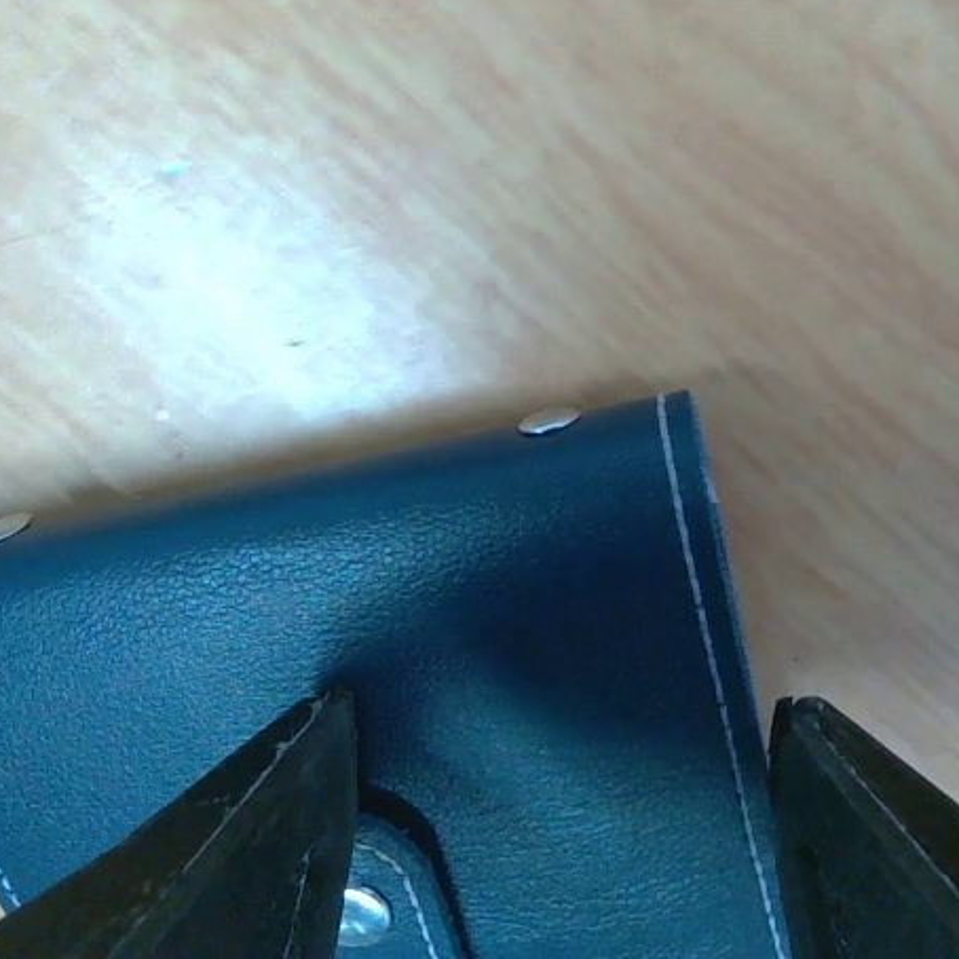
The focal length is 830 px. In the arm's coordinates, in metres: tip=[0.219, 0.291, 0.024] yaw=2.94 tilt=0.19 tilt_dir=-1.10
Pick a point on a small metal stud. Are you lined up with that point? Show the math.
Small metal stud: at (11, 524)
Where the gripper would land: (563, 740)
Gap right in the picture ≈ -0.073 m
Gap up in the picture ≈ 0.019 m
Picture right, in the arm's axes = (cos(yaw), sin(yaw)) = (cos(2.94), sin(2.94)) = (-0.980, 0.200)
Picture up, in the arm's axes = (-sin(yaw), cos(yaw)) = (-0.200, -0.980)
Move = gap right × picture right + gap up × picture up = -0.073 × (-0.980, 0.200) + 0.019 × (-0.200, -0.980) = (0.068, -0.033) m
Target = tip + move = (0.219, 0.291) + (0.068, -0.033) = (0.287, 0.258) m
Distance to move = √(0.068² + (-0.033)²) = 0.076 m
Lined up (within 0.02 m)? 0.076 ≥ 0.02, so no
